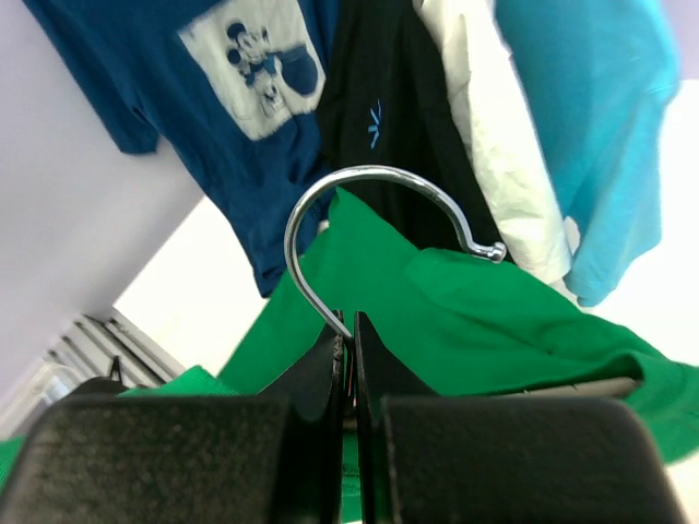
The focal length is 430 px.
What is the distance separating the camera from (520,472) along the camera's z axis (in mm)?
30

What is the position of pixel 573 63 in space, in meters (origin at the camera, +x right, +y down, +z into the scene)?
(0.170, -0.157, 0.327)

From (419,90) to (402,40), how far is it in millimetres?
33

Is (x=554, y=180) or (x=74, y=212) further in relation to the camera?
(x=74, y=212)

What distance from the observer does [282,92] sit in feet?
2.22

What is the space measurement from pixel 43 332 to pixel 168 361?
0.789 ft

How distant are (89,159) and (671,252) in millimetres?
788

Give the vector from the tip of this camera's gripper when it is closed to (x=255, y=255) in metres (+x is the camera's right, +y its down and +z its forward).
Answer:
(-0.145, -0.035, 0.485)

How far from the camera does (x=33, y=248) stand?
62.6 centimetres

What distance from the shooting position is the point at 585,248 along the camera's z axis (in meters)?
0.36

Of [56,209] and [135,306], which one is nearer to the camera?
[56,209]

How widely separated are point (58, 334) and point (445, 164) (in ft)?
2.33

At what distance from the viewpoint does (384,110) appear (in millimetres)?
338

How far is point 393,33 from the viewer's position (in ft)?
0.93

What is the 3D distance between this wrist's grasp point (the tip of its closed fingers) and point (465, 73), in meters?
0.17

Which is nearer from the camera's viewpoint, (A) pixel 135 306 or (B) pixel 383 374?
(B) pixel 383 374

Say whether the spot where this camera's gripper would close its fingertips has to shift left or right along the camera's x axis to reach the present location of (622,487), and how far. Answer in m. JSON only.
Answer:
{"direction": "right", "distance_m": 0.020}

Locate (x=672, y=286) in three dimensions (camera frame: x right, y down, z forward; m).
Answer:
(0.349, 0.022, 0.463)

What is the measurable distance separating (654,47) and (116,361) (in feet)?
2.38

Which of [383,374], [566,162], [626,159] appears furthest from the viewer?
[566,162]

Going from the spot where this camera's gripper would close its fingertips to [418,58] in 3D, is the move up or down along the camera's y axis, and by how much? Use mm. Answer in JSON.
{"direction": "up", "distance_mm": 153}

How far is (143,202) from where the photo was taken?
0.72 m

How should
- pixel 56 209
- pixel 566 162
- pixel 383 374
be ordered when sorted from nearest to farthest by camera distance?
pixel 383 374
pixel 566 162
pixel 56 209

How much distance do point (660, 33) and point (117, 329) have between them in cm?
76.1

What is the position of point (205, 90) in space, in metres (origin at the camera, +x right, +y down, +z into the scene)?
(-0.217, -0.259, 0.624)

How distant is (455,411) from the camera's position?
0.109ft

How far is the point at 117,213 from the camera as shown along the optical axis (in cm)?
69.8
